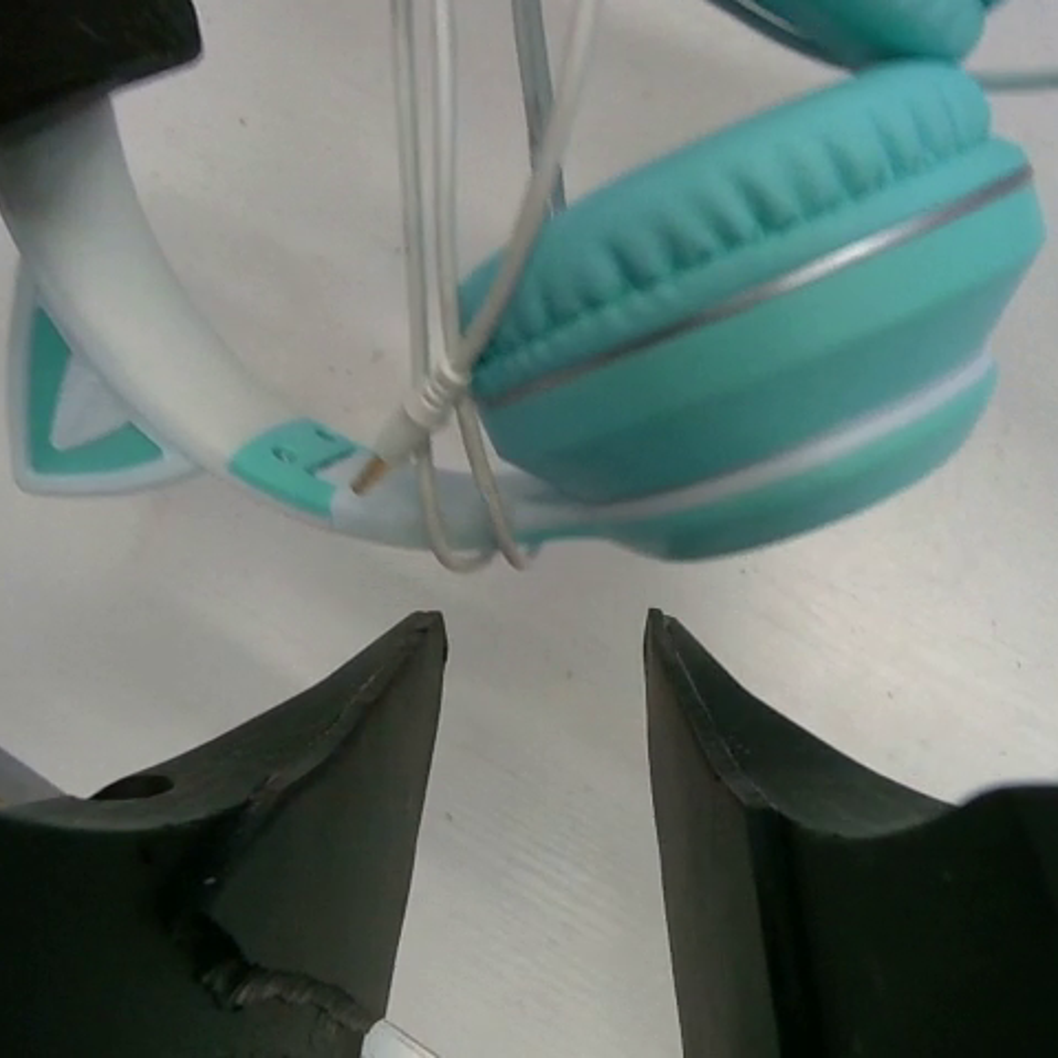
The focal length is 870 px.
Q: If I pad the canvas so the headphones at (732, 347) ends up centred, which side needs no padding, right or left?
A. right B. left
A: B
Q: Is the headphones at (732, 347) more or less of a hazard to an arm working on the left side of the view than to one on the right?
A. less B. more
A: A
